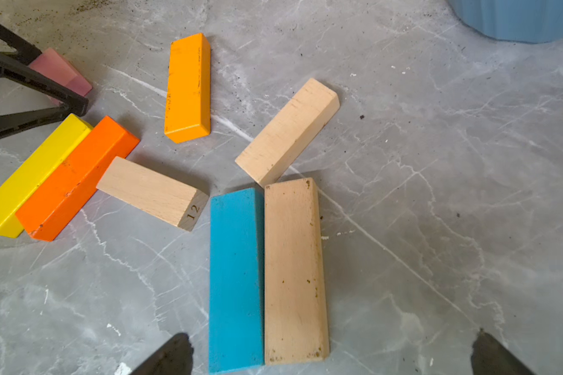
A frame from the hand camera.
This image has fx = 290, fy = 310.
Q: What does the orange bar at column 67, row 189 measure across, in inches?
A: 1.2
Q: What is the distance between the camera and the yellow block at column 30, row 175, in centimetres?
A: 21.3
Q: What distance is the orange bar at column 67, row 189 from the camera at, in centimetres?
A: 20.3
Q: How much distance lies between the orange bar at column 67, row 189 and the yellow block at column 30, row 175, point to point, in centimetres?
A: 3.8
